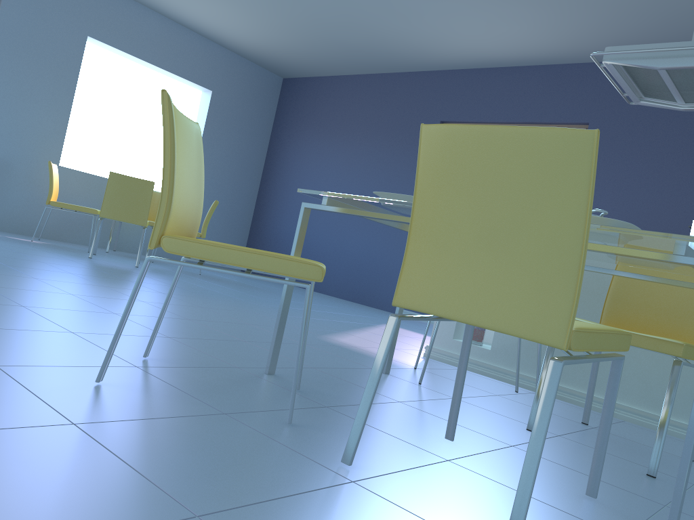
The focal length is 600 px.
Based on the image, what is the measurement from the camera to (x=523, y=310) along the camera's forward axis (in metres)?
1.06

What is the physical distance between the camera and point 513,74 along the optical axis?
554cm

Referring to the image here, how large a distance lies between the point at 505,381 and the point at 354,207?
1.40 m

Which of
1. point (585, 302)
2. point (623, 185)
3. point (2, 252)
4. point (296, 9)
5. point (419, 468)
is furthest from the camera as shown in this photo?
point (296, 9)

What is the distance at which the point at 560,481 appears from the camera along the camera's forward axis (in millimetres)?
1417

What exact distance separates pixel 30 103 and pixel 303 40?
264cm

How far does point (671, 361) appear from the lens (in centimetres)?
244

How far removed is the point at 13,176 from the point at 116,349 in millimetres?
4463

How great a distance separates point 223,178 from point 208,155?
35 cm

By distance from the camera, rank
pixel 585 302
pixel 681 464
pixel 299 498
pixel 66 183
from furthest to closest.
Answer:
pixel 66 183, pixel 585 302, pixel 681 464, pixel 299 498

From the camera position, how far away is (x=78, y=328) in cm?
196

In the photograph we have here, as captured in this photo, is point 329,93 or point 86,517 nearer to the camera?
point 86,517

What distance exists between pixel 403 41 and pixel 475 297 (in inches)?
193

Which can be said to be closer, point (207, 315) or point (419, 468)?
point (419, 468)

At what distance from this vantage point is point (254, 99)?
731 cm

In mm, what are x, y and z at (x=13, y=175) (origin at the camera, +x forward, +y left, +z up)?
(5436, 3013, 769)

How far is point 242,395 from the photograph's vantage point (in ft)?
5.14

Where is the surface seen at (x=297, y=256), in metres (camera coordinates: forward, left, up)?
(1.71, 0.14, 0.01)

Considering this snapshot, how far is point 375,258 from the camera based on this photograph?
6.26 metres

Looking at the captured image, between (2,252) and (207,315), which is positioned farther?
(2,252)

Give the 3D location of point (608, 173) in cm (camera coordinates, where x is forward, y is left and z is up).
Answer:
(487, -212, 70)

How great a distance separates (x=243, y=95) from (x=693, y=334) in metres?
6.14

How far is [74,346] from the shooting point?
1.70m
